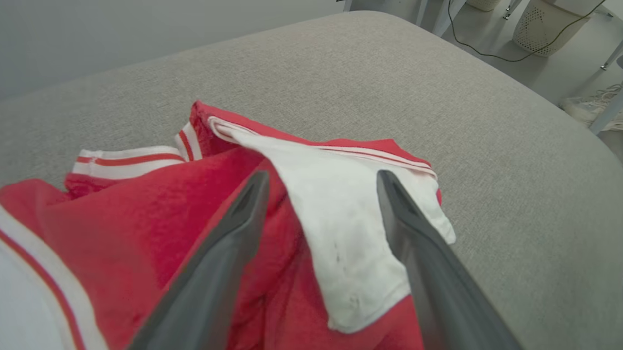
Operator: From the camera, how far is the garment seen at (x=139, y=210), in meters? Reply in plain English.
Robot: 0.124 m from the camera.
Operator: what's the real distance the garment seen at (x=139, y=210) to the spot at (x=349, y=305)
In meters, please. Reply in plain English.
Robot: Just about 0.101 m.
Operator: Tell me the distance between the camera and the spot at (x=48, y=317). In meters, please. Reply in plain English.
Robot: I'd estimate 0.129 m.
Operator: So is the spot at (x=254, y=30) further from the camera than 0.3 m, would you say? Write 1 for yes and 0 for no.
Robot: 1
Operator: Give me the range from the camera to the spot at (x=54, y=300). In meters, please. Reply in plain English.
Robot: I'd estimate 0.132 m.
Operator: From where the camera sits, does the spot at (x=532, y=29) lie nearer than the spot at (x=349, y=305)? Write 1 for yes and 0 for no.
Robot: 0
